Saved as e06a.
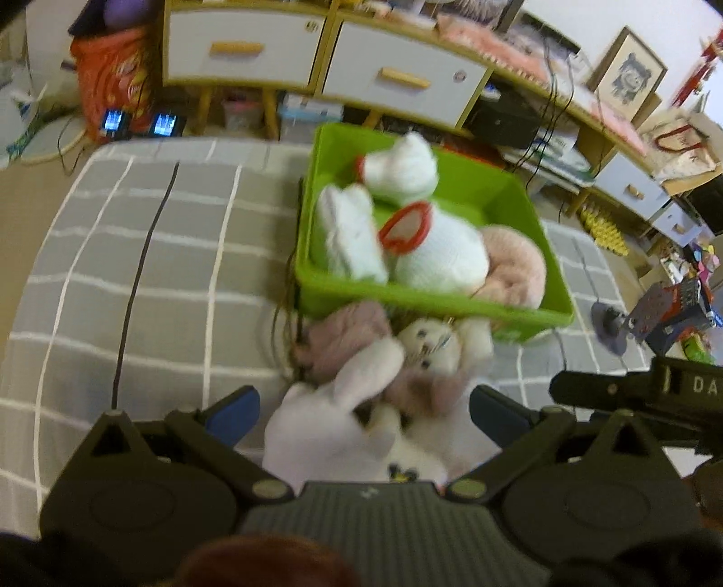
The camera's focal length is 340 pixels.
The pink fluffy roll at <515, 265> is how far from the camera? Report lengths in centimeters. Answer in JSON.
{"result_cm": 27.0}
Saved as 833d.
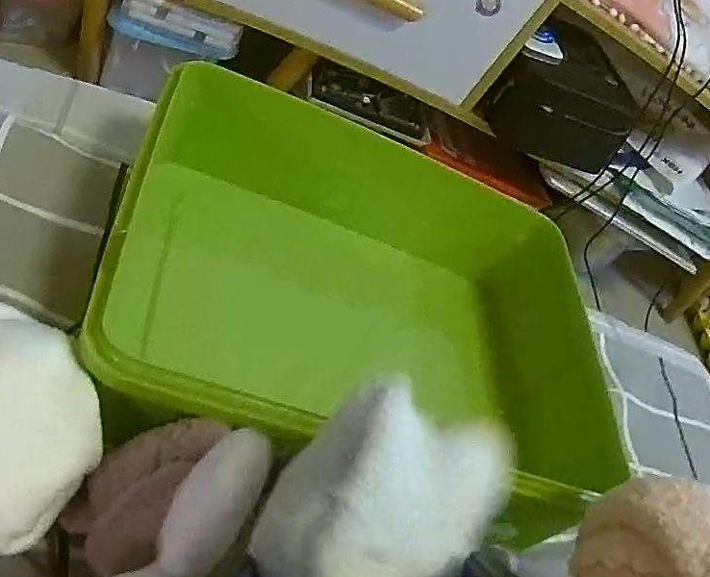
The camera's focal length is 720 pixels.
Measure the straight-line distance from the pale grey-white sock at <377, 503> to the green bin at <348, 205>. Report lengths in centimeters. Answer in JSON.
{"result_cm": 31.1}
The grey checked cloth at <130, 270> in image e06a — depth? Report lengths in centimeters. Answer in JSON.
{"result_cm": 22.9}
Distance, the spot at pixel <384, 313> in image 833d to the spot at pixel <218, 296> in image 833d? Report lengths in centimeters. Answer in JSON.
{"result_cm": 10.0}
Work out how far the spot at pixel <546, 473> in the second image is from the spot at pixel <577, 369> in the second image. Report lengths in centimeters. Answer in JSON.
{"result_cm": 5.9}
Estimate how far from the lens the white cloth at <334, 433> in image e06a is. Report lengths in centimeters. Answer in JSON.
{"result_cm": 16.7}
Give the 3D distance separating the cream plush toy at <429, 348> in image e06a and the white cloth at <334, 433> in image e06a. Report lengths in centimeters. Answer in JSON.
{"result_cm": 9.9}
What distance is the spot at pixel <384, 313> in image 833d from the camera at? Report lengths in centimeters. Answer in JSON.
{"result_cm": 40.5}
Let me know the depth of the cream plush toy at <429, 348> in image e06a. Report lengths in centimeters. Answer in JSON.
{"result_cm": 23.7}
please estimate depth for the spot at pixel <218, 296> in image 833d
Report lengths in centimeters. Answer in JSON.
{"result_cm": 34.9}
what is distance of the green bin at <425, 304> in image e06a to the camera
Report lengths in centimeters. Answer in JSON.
{"result_cm": 23.1}
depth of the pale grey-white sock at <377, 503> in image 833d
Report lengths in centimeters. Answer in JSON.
{"result_cm": 12.9}
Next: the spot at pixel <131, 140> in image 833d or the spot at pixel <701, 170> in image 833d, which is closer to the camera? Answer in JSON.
{"result": "spot at pixel <131, 140> in image 833d"}
